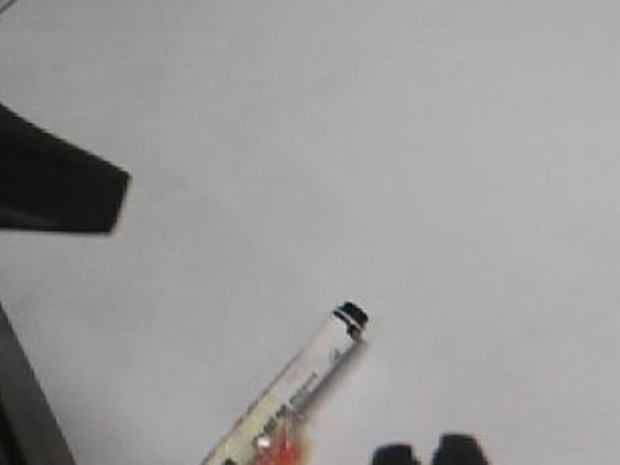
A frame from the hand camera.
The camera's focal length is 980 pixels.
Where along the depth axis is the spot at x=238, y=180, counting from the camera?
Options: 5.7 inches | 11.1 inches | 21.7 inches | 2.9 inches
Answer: 21.7 inches
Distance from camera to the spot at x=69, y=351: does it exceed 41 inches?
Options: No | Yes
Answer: No
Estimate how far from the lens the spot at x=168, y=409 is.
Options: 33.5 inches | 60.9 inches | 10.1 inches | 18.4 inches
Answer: 18.4 inches
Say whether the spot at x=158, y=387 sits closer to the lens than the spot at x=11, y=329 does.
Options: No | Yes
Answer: Yes
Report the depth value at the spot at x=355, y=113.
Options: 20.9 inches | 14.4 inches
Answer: 20.9 inches
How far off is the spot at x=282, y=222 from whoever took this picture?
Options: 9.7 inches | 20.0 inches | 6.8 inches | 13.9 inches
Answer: 20.0 inches
